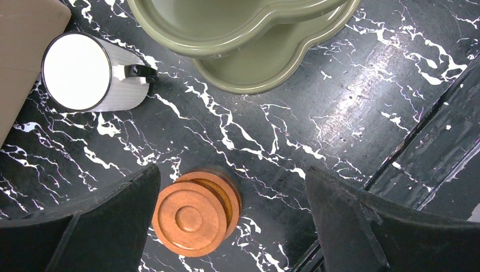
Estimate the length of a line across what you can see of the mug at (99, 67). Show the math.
Physical size ≈ 8.4 cm
Opposite edges: (82, 111), (110, 43)
Size in the image = √((110 - 82)² + (111 - 43)²) = 74 px
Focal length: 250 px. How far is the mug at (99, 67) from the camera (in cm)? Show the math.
Distance = focal length · physical size / size in the image = 250 · 8.4 / 74 = 28.4 cm
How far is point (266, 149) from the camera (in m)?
0.346
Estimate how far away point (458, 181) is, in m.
0.311
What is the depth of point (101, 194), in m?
0.096
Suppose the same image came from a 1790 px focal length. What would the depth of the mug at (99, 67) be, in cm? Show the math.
Distance = focal length · physical size / size in the image = 1790 · 8.4 / 74 = 203.2 cm
